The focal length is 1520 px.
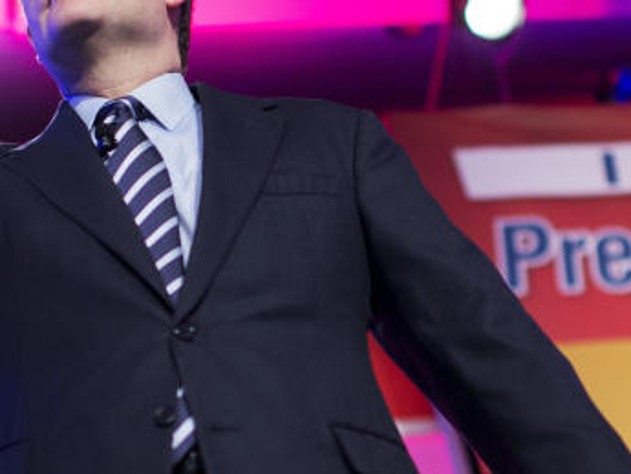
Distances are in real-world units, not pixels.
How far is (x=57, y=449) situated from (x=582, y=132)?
2.87 metres

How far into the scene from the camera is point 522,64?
439cm

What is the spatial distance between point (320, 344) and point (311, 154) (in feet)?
0.86

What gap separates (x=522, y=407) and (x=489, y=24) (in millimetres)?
2543

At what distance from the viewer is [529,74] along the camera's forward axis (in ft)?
14.6

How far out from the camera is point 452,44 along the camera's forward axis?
421 cm

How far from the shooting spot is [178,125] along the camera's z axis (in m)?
1.63

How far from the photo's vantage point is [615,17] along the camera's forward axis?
13.8 feet

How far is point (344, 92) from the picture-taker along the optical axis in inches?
173

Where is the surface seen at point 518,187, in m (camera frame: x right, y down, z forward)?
(0.51, -0.12, 3.85)

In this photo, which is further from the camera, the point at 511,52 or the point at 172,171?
the point at 511,52

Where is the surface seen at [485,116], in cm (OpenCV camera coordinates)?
(44, -31, 393)

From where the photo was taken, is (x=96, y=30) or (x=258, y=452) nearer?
(x=258, y=452)

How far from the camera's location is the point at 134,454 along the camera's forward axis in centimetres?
125

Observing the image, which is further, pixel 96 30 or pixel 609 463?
pixel 96 30

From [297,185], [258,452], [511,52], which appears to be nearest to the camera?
[258,452]

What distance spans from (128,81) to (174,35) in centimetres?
14

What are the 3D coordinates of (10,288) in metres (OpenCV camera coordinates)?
(-0.29, 0.05, 1.43)

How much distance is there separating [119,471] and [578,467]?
1.29ft

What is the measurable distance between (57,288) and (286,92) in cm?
299

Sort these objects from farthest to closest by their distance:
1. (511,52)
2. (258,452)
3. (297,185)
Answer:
(511,52) > (297,185) > (258,452)

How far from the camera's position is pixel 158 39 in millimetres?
1731

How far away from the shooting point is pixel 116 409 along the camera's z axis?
1.28 metres
